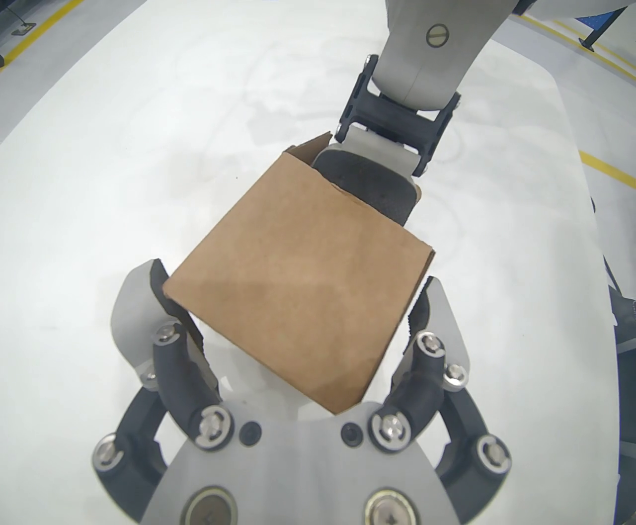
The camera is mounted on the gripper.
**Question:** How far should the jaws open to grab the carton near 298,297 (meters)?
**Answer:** The carton near 298,297: about 0.083 m.

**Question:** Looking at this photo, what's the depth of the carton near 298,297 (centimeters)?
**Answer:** 8.8 cm.

